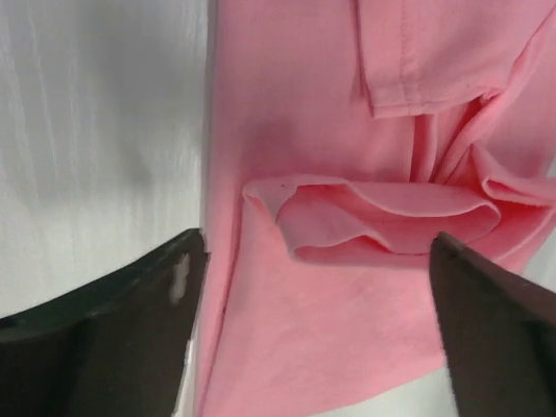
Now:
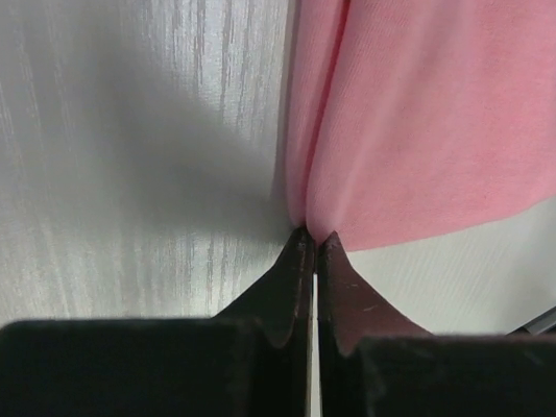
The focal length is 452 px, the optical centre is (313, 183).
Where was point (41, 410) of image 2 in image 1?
on the gripper
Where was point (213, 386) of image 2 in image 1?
on the gripper
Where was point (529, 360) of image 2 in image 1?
on the gripper
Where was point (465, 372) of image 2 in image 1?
on the gripper
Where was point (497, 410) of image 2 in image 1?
on the gripper
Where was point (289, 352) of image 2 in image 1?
on the gripper
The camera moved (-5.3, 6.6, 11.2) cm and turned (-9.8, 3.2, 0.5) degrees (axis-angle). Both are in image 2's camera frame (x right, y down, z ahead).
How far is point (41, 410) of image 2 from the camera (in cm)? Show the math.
Same point in image 1: it moves with the camera, so can't triangulate
Estimated depth ≈ 3.0 cm
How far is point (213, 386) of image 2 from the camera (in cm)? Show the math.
Same point in image 1: it moves with the camera, so can't triangulate
Estimated depth ≈ 3.1 cm
